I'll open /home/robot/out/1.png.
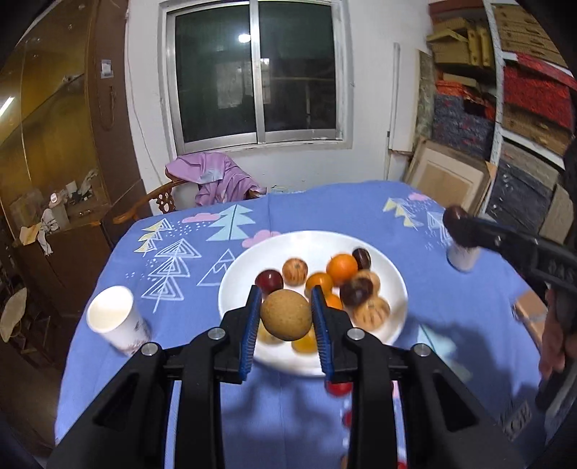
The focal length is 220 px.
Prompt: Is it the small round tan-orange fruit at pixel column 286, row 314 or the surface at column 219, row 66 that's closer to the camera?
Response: small round tan-orange fruit at pixel column 286, row 314

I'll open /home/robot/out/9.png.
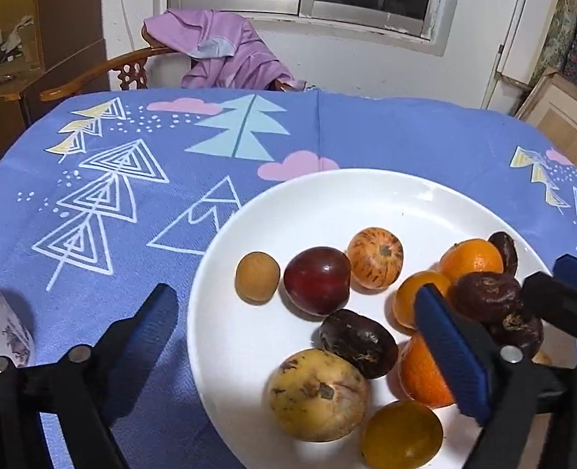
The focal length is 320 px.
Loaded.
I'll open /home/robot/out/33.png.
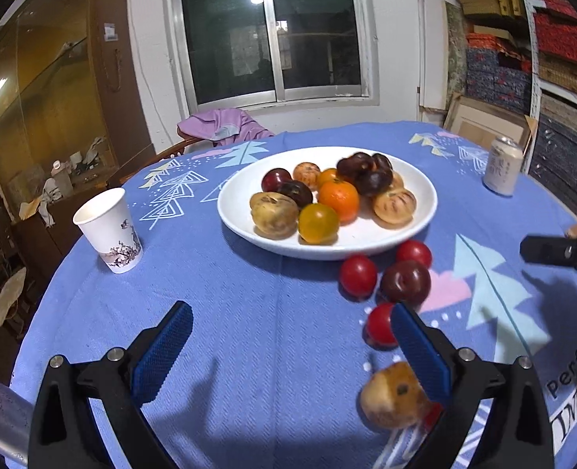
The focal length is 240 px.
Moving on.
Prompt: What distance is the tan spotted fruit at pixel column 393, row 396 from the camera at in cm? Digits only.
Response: 9.7

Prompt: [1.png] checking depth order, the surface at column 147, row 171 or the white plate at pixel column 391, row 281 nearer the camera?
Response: white plate at pixel column 391, row 281

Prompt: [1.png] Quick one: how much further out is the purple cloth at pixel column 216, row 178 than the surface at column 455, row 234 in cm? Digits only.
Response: 86.0

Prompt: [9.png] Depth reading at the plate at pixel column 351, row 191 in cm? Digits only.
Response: 25.2

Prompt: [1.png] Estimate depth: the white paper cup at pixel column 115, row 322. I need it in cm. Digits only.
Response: 18.6

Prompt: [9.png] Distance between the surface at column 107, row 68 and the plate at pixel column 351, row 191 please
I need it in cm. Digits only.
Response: 86.4

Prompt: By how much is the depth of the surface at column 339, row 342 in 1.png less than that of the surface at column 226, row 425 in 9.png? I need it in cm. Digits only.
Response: 4.7

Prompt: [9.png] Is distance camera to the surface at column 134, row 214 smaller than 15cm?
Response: No.

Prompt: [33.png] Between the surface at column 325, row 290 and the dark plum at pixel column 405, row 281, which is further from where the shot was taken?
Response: surface at column 325, row 290

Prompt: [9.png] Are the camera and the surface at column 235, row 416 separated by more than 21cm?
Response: No.

